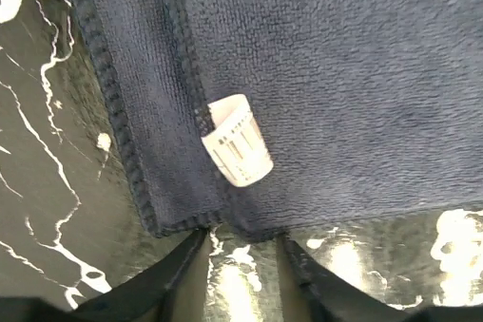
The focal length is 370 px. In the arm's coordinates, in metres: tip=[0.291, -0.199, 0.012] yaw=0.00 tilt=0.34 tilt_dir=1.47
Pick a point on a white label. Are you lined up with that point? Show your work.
White label: pixel (238, 142)
Going straight down, the gripper lands at: (241, 238)
Gap right in the picture ≈ -0.001 m
Gap up in the picture ≈ 0.047 m
Picture right, in the arm's axes = (cos(yaw), sin(yaw)) = (cos(0.00), sin(0.00)) = (1.000, 0.000)
Picture up, in the arm's axes = (-sin(yaw), cos(yaw)) = (0.000, 1.000)
Move = gap right * picture right + gap up * picture up = -0.001 * (1.000, 0.000) + 0.047 * (0.000, 1.000) = (-0.001, 0.047) m
Goal = tip + move = (0.291, -0.199) + (-0.001, 0.047) = (0.290, -0.152) m
Distance to move = sqrt((-0.001)^2 + 0.047^2) = 0.047 m
Lined up (within 0.02 m)? 0.047 >= 0.02, so no
